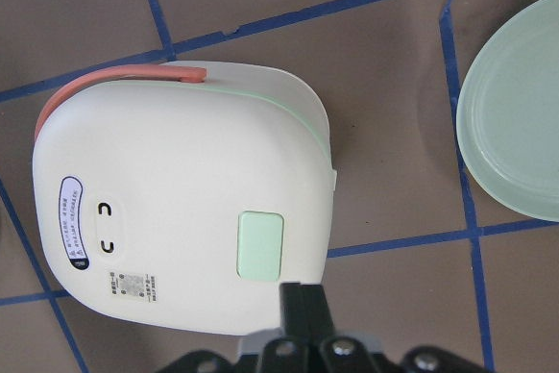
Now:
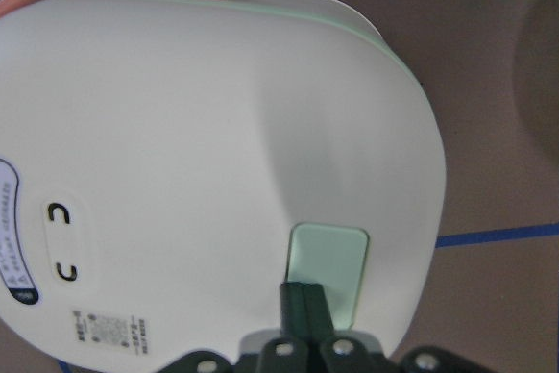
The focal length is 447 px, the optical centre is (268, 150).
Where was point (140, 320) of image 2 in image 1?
[152, 277]
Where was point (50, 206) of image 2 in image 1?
[100, 205]
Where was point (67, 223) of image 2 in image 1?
[109, 215]
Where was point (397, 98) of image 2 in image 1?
[296, 139]
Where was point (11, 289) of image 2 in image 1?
[71, 259]
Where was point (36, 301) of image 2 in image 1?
[86, 267]
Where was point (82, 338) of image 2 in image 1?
[114, 292]
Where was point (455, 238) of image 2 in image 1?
[386, 244]
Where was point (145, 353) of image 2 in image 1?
[154, 300]
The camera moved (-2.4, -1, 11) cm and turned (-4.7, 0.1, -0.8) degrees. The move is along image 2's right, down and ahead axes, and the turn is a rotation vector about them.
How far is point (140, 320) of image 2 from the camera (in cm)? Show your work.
Same point in image 1: (152, 277)
Lens distortion: small
Corrected for the turn = (152, 277) rotated by (4.7, -0.1, 0.8) degrees = (152, 237)
Shift in y = 237 - 320 = -83 px
Pixels from centre = 237 - 150 = 87 px
Depth = (focal length * move down - pixels from centre * move ahead) / shift = (447 * (-1) - 87 * 11) / (-83) = (-447 - 957) / (-83) = -1404 / (-83) = 16.9 cm
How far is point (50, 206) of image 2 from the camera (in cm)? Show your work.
Same point in image 1: (100, 205)
Lens distortion: small
Corrected for the turn = (100, 205) rotated by (4.7, -0.1, 0.8) degrees = (100, 166)
Shift in x = 100 - 50 = 50 px
Pixels from centre = 100 - 268 = -168 px
Depth = (focal length * move right - pixels from centre * move ahead) / shift = (447 * (-2.4) - (-168) * 11) / 50 = (-1072.8 - (-1848)) / 50 = 775.2 / 50 = 15.5 cm
